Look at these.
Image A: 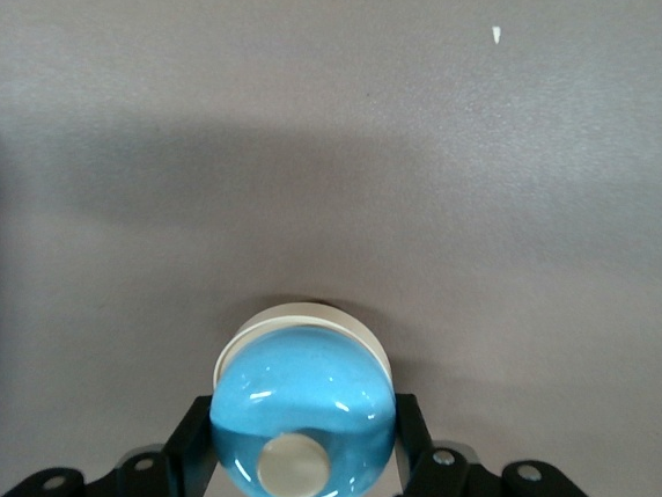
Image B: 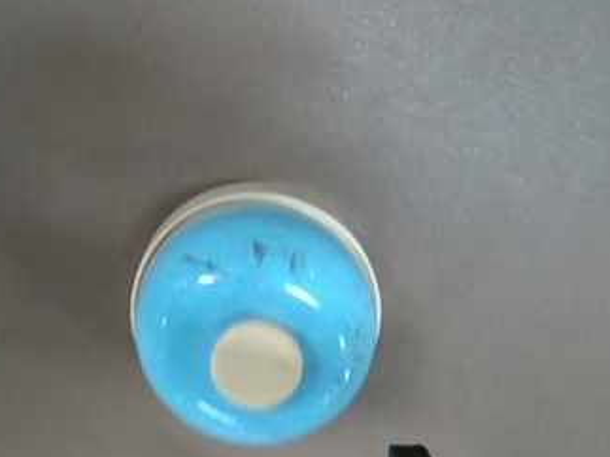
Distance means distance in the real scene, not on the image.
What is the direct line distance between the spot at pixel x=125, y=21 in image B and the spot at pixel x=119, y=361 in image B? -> 8.9 cm
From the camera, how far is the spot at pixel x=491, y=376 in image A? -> 16.6 cm
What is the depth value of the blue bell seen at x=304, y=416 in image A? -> 11.9 cm
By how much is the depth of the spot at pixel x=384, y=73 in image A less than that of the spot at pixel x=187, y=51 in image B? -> 2.9 cm
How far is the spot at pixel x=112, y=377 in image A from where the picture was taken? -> 17.5 cm
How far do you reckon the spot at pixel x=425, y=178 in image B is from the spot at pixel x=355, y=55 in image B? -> 3.6 cm
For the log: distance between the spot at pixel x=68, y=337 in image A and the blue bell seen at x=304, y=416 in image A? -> 10.9 cm
